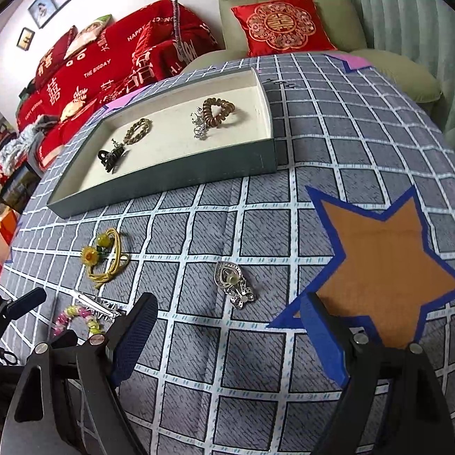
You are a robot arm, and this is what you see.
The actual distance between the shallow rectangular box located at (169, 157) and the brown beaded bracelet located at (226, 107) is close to 9.0cm.
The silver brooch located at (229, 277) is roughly 1.5cm across.
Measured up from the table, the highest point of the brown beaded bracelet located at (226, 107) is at 2.3cm.
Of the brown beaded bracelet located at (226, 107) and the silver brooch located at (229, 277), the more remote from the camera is the brown beaded bracelet.
